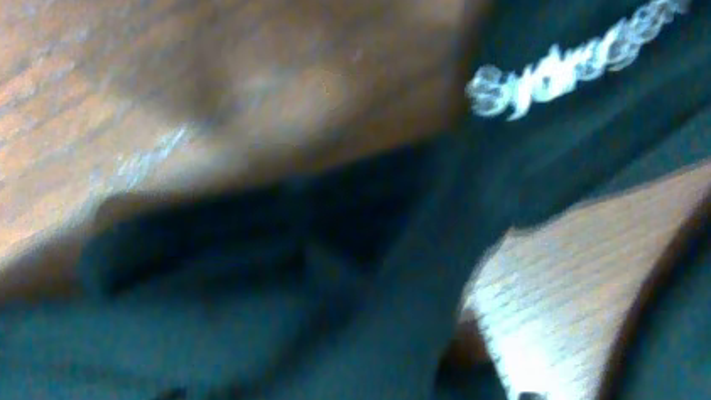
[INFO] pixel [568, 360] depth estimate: 15.8 cm
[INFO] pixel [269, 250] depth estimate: 13.7 cm
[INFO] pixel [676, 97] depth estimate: 12.6 cm
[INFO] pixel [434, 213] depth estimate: 13.5 cm
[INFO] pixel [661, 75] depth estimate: 12.3 cm
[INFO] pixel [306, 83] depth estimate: 13.0 cm
